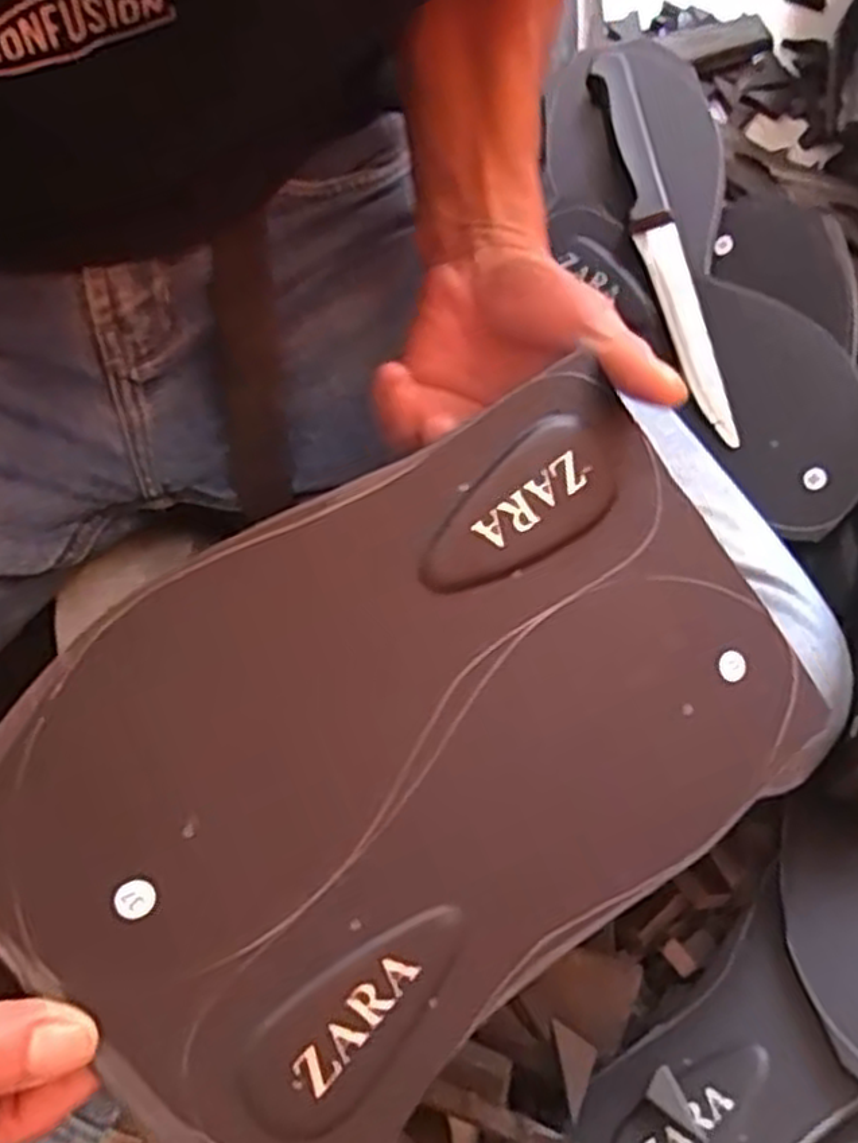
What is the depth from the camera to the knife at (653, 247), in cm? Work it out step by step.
Opposite edges: (603, 49), (721, 442)
True span across the line of sight ~ 23.7 cm
Span in the image = sqrt((721 - 603)**2 + (442 - 49)**2) = 410 px
Focal length ~ 910 px
Depth = focal length * true span / span in the image = 910 * 23.7 / 410 = 52.6 cm
